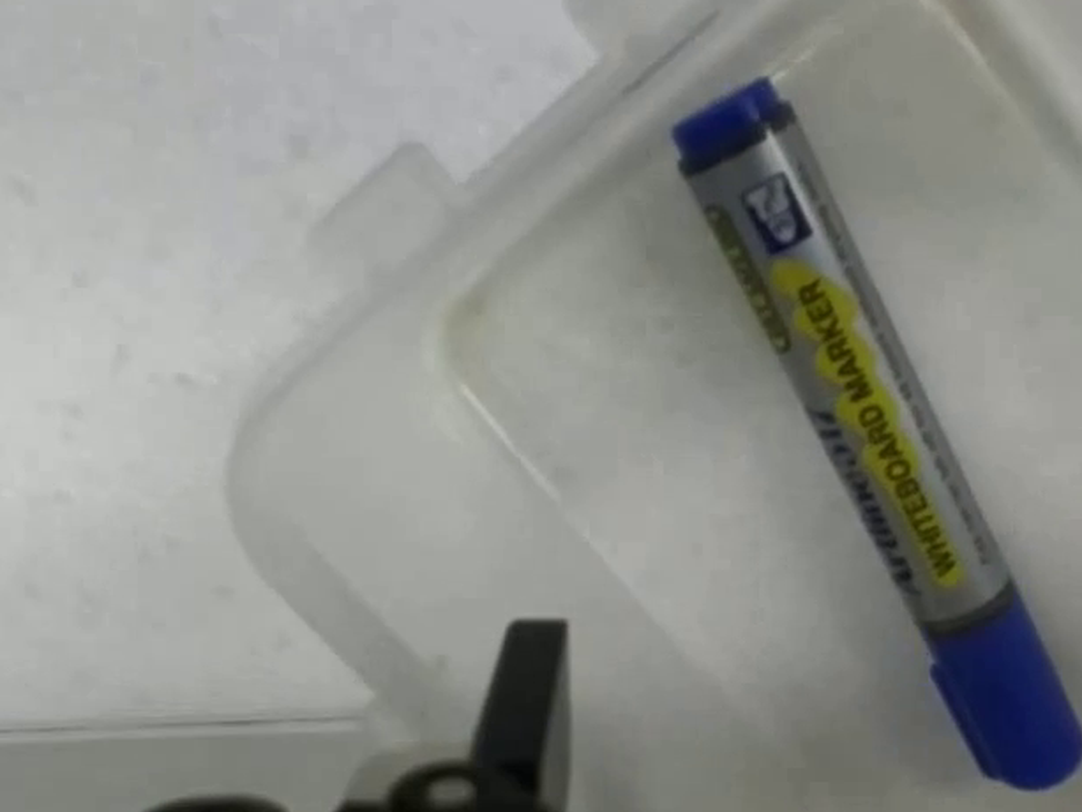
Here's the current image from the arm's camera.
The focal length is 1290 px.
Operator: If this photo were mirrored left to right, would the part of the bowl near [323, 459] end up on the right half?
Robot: yes
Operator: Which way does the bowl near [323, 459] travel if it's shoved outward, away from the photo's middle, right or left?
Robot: left
